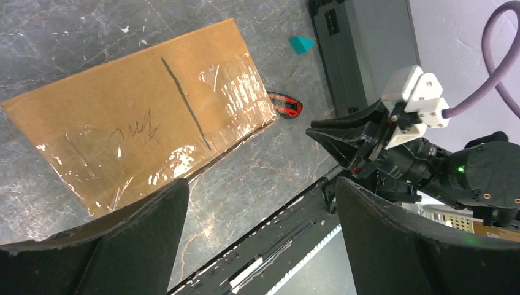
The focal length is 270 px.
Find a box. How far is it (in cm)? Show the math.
Pixel: (132, 123)
Endpoints: (48, 161), (256, 68)
Size in the image = √((256 − 48)² + (161 − 68)²) = 228 px
Actual size ≈ 18.8 cm
Depth = focal length × actual size ÷ size in the image = 270 × 18.8 ÷ 228 = 22.3 cm
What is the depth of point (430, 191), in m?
0.30
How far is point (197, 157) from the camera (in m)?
0.24
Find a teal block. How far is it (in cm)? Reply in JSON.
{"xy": [302, 44], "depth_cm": 49.3}
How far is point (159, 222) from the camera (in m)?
0.10
